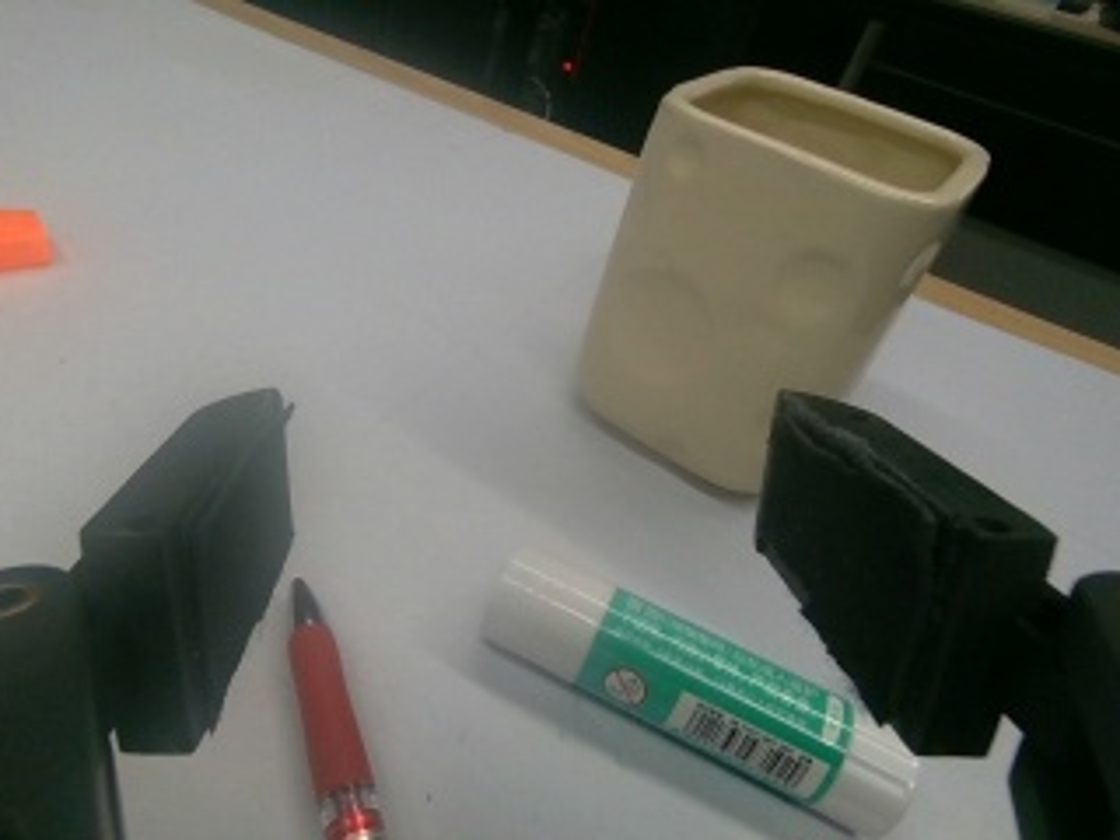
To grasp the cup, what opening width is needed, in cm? 7.8
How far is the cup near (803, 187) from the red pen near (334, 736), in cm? 17.0
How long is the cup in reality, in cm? 12.9
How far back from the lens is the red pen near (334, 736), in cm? 15.7
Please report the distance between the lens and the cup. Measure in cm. 18.9
